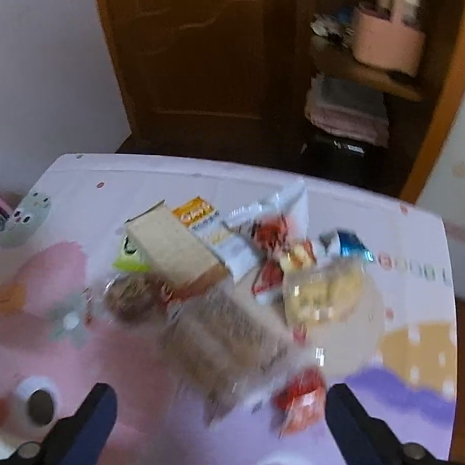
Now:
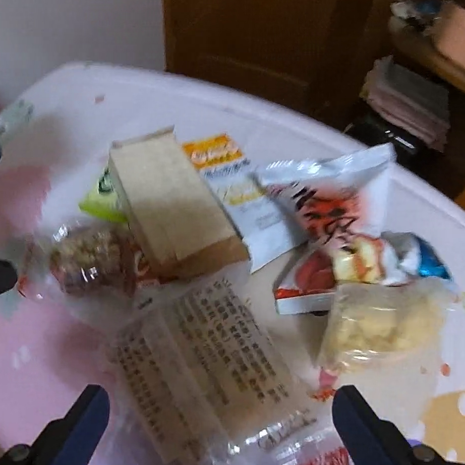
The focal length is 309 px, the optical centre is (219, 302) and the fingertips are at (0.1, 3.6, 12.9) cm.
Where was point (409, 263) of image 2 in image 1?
[333, 250]
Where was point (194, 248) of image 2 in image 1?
[196, 275]
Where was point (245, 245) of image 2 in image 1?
[227, 267]
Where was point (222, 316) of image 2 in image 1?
[221, 308]
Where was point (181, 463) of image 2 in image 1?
[216, 392]
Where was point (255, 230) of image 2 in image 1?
[232, 256]
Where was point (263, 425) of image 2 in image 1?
[257, 361]
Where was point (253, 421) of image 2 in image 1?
[251, 360]
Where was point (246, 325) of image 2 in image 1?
[237, 312]
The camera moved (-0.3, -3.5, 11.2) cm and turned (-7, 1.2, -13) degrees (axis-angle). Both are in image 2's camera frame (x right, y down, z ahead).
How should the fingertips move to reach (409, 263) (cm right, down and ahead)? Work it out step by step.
Same point in image 1: (333, 250)
Lens distortion: too large to triangulate
Estimated depth ~ 16.8 cm
Right of the camera ~ 12.0 cm
Down from the camera ~ -2.5 cm
From the fingertips = (right, down, depth) - fingertips = (12.0, -2.5, 16.8) - (0.1, 3.6, 12.9) = (11.9, -6.1, 3.9) cm
Between the fingers? no
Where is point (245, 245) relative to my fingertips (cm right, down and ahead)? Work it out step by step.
Same point in image 1: (227, 267)
Lens distortion: small
Corrected for the turn = (227, 267) rotated by (7, -1.2, 13) degrees = (233, 230)
Disparity in y = 230 - 245 = -15 px
Pixels from centre = 230 - 302 = -72 px
Depth = (focal length * move down - pixels from centre * move ahead) / disparity = (309 * (-3.5) - (-72) * 11.2) / (-15) = (-1081.5 - (-806.4)) / (-15) = -275.1 / (-15) = 18.3 cm
Right of the camera = (x - centre x) * depth / focal length = (245 - 219) * 18.3 / 309 = 1.5 cm
Down from the camera = (y - centre y) * depth / focal length = (245 - 302) * 18.3 / 309 = -3.4 cm
From the fingertips = (right, down, depth) - fingertips = (1.5, -3.4, 18.3) - (0.1, 3.6, 12.9) = (1.4, -7.0, 5.4) cm
Between the fingers? no
